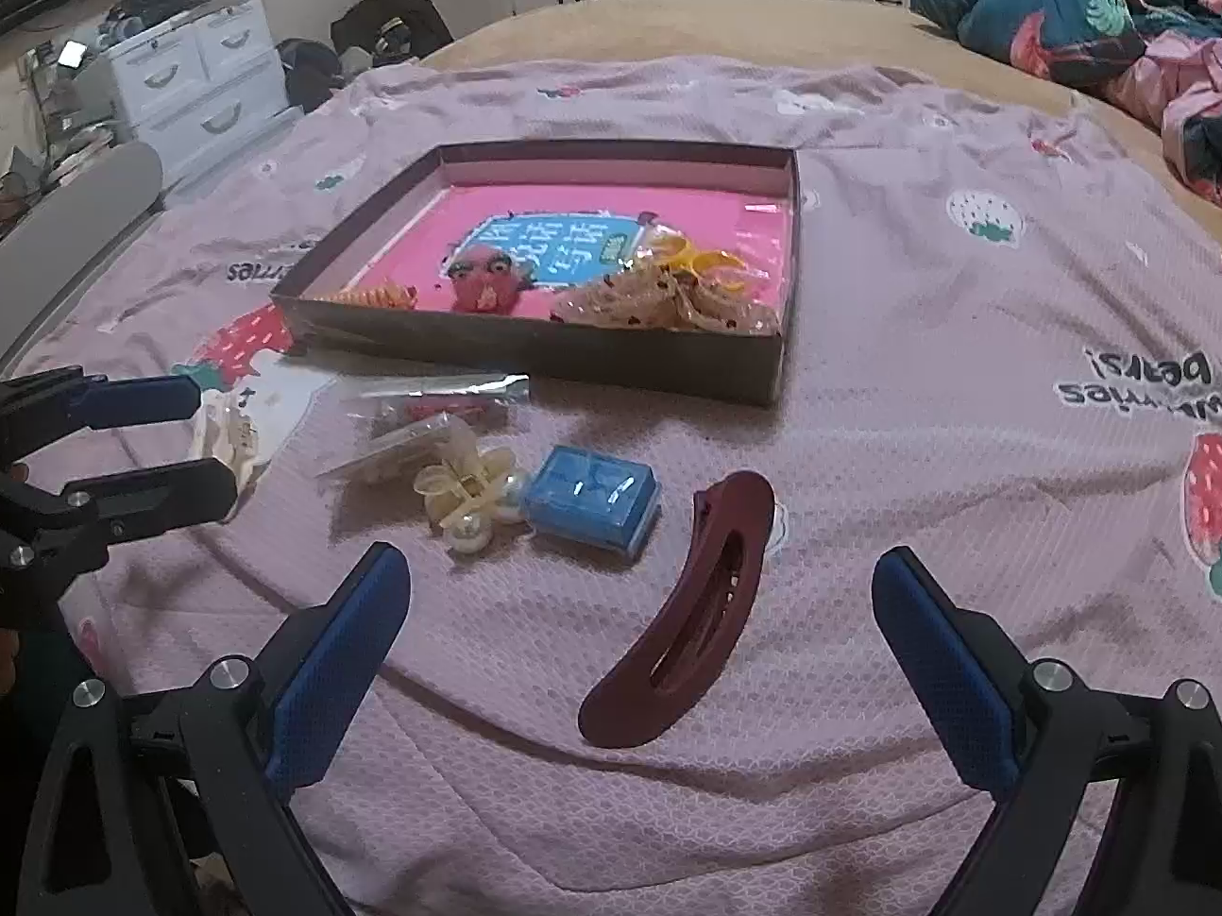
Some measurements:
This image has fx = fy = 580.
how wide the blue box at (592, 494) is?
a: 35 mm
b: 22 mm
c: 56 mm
a
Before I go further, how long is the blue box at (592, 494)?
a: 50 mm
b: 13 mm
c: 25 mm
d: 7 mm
a
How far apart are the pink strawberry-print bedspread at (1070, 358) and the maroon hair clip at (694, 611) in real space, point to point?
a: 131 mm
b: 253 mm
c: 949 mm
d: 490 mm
b
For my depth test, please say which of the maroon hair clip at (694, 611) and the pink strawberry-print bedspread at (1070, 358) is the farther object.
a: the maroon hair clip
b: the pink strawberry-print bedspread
b
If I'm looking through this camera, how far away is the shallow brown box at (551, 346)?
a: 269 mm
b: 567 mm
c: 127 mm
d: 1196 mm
a
